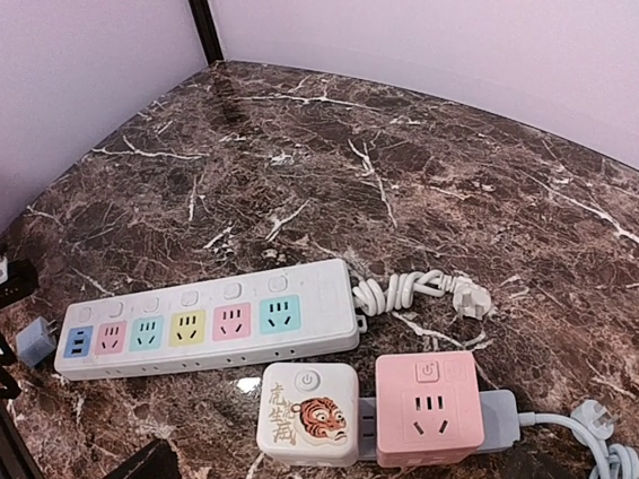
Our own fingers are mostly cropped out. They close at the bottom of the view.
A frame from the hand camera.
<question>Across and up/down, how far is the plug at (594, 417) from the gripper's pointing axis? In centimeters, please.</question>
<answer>right by 19.0, down by 11.3</answer>
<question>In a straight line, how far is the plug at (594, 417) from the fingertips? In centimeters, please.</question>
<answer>24.4</answer>
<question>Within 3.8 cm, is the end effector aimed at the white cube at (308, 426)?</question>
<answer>no</answer>
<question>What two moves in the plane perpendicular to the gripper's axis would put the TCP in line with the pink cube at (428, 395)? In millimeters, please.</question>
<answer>right by 48, down by 64</answer>
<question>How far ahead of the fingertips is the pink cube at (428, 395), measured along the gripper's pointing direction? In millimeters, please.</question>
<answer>95</answer>
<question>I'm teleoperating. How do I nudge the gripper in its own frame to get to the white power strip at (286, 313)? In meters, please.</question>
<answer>left by 0.047, down by 0.078, forward by 0.206</answer>
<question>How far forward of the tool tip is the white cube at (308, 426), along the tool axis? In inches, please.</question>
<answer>3.3</answer>
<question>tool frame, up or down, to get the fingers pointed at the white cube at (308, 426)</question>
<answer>down</answer>
